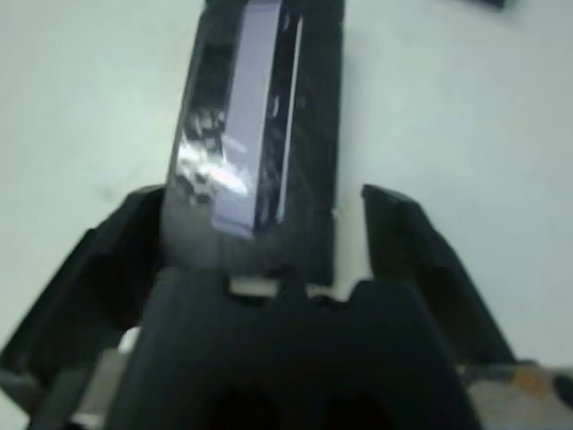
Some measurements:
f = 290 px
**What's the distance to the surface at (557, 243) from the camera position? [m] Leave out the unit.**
0.118

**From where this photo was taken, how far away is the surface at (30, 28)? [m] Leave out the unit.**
0.134

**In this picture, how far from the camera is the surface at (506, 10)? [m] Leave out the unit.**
0.148

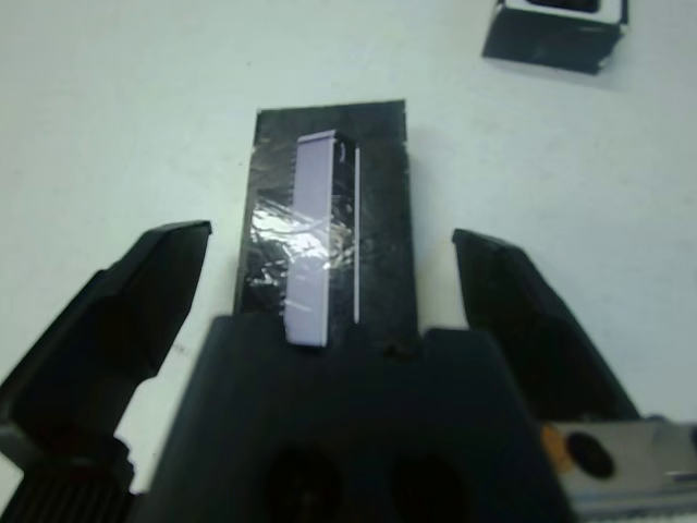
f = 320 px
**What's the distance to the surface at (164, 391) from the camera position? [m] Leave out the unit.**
0.121

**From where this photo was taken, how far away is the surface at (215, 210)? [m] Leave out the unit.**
0.142

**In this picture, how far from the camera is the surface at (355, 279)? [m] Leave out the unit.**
0.094

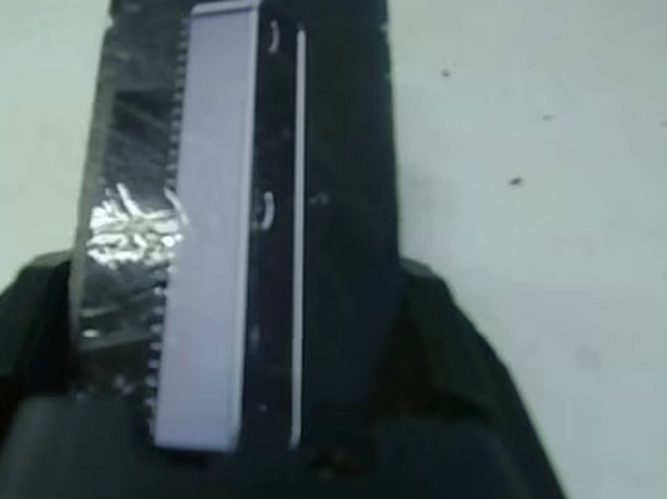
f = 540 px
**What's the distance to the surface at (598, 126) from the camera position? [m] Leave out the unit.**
0.232

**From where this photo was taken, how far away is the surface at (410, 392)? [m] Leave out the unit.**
0.083

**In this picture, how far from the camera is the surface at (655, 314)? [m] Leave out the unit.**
0.191

